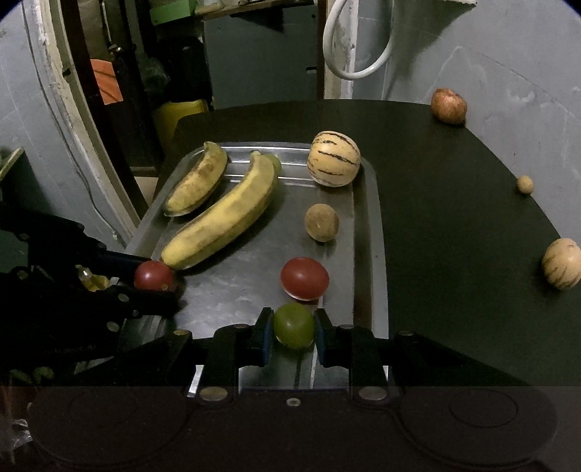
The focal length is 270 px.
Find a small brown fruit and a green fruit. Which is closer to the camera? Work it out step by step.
Small brown fruit: at (321, 222), depth: about 20.3 cm
Green fruit: at (294, 325), depth: about 13.5 cm
Comparison: 13.5 < 20.3
Closer to the camera: green fruit
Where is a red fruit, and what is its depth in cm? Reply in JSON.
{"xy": [304, 278], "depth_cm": 17.4}
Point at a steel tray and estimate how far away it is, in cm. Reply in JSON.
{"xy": [232, 291], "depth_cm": 19.7}
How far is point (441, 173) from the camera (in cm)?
28.5
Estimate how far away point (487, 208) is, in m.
0.25
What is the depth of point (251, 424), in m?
0.05
